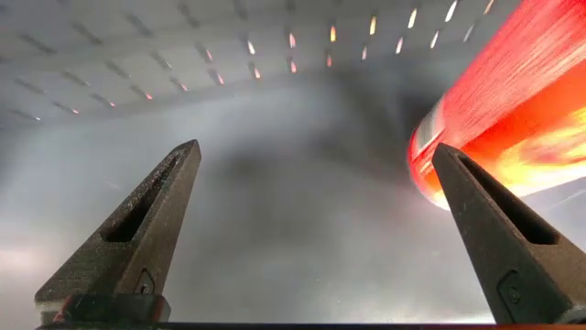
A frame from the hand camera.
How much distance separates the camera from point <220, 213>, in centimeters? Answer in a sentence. Looking through the camera, point <220, 213> is about 18.2 centimeters away.
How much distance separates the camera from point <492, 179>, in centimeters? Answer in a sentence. Looking through the camera, point <492, 179> is about 10.0 centimeters away.
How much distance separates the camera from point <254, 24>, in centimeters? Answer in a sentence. Looking through the camera, point <254, 24> is about 16.1 centimeters away.
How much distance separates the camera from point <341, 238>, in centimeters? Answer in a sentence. Looking through the camera, point <341, 238> is about 17.3 centimeters away.
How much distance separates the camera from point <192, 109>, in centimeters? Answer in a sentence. Looking through the camera, point <192, 109> is about 20.2 centimeters away.
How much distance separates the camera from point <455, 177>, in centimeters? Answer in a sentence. Looking through the camera, point <455, 177> is about 10.8 centimeters away.
